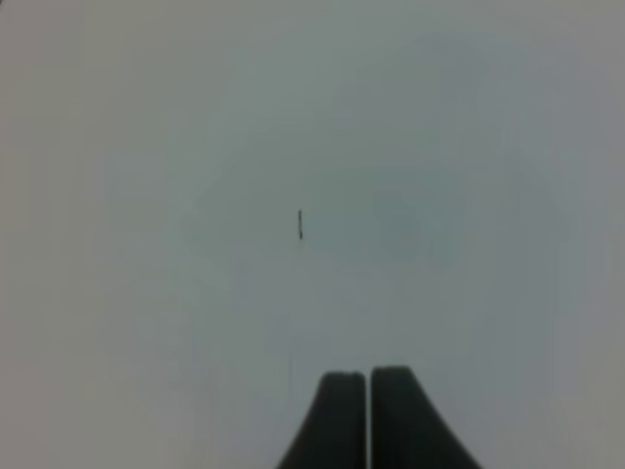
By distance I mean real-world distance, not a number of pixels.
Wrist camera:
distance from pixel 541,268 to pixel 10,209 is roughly 29 cm
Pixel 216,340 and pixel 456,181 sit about 18 cm from each other.
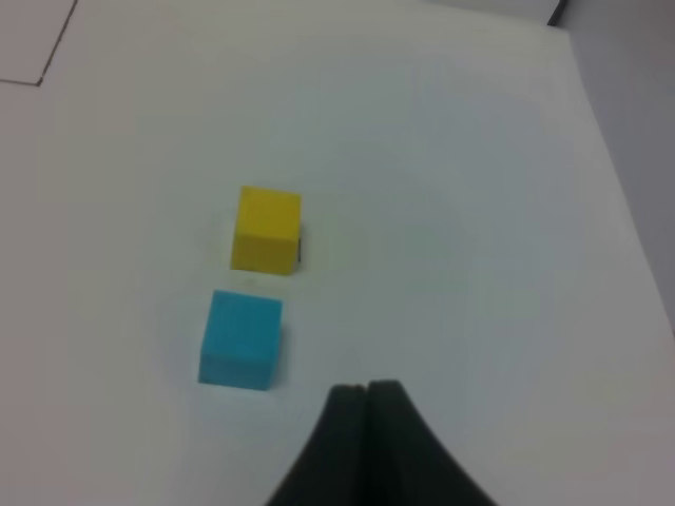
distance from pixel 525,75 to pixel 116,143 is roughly 40 cm
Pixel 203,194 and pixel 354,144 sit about 14 cm from each other.
